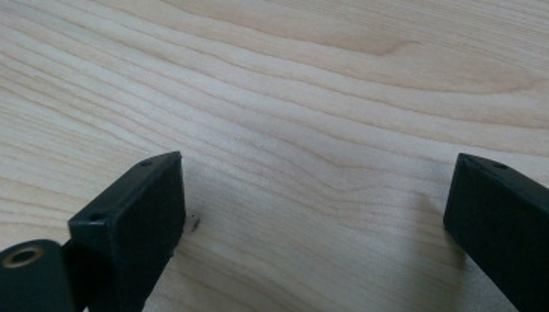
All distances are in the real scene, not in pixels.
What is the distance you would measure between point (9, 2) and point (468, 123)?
20.5cm

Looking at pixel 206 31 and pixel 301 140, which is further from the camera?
pixel 206 31

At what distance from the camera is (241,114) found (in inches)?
4.78

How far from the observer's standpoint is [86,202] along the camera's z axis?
0.106 meters

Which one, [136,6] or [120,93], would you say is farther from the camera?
[136,6]

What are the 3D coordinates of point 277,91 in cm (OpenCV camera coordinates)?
(0.1, -2.5, 12.6)

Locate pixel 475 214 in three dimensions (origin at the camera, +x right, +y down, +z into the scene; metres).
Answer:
(0.048, 0.014, 0.078)

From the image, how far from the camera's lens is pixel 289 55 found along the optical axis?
0.440 ft

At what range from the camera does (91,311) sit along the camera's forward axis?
0.064 metres

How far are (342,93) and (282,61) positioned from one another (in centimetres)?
2.8

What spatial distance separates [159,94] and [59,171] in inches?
1.70

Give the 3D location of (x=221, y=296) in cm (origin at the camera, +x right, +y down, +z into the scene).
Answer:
(-1.5, 3.9, 9.3)

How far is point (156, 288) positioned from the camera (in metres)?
0.094

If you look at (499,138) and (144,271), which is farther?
(499,138)

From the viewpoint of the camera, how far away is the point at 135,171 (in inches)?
3.08

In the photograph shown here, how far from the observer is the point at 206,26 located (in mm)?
143

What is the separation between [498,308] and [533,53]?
0.338ft

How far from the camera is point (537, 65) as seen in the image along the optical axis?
127 millimetres

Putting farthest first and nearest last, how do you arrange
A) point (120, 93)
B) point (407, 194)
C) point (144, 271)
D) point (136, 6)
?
1. point (136, 6)
2. point (120, 93)
3. point (407, 194)
4. point (144, 271)

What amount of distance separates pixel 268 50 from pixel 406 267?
9.5 cm

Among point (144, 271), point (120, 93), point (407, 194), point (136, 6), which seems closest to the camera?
point (144, 271)

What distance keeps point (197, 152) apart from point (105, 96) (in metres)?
0.046

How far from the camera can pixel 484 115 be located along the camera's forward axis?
118 millimetres
